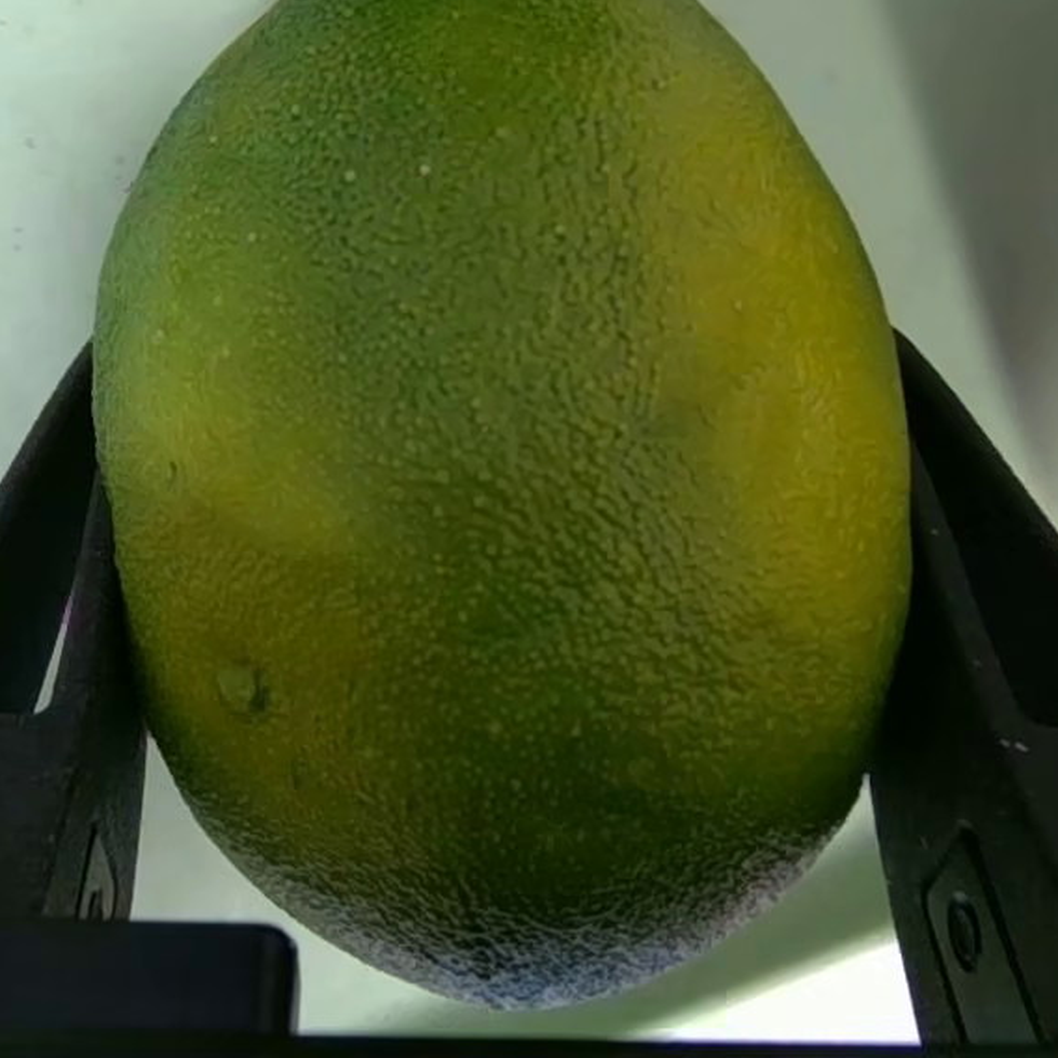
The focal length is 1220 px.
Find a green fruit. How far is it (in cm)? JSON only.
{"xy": [505, 418], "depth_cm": 8.2}
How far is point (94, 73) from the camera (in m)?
0.129
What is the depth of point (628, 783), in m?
0.084
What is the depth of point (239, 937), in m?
0.069
